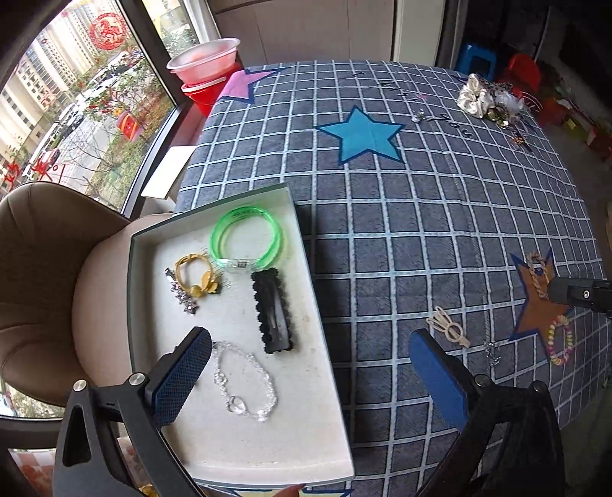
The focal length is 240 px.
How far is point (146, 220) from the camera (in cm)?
45.0
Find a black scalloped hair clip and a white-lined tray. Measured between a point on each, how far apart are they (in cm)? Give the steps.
Black scalloped hair clip: at (272, 311), depth ≈ 21.8 cm
White-lined tray: at (328, 450), depth ≈ 17.4 cm
Gap in the image plane ≈ 14.7 cm
Depth gap = 21.8 − 17.4 = 4.4 cm
Total distance = √(gap in the image plane² + depth gap²) = √(14.7² + 4.4²) = 15.3 cm
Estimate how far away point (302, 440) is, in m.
0.180
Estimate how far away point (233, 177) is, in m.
0.290
